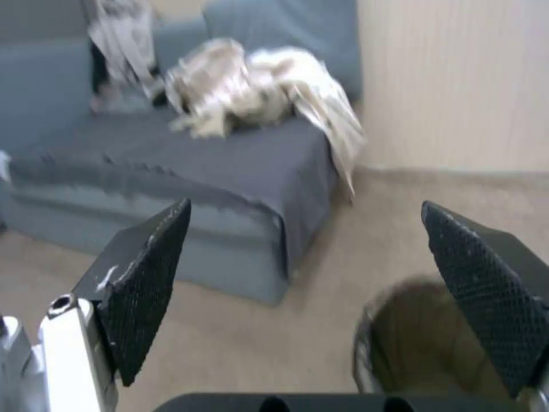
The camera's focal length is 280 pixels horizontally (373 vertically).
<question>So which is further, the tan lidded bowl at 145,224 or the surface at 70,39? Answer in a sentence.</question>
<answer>I can't see the tan lidded bowl here.</answer>
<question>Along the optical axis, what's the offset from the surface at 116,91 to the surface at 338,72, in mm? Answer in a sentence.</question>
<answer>I'd say -341 mm.</answer>
